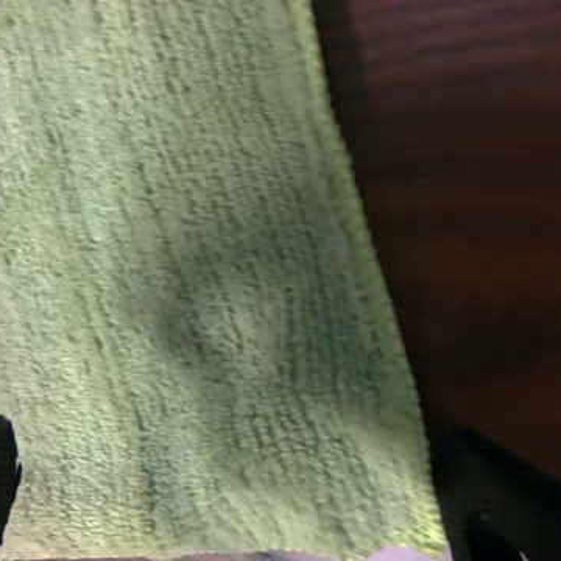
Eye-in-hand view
Getting the fingertips onto the cloth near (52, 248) requires moving 45mm to the left, 24mm up and 49mm forward.
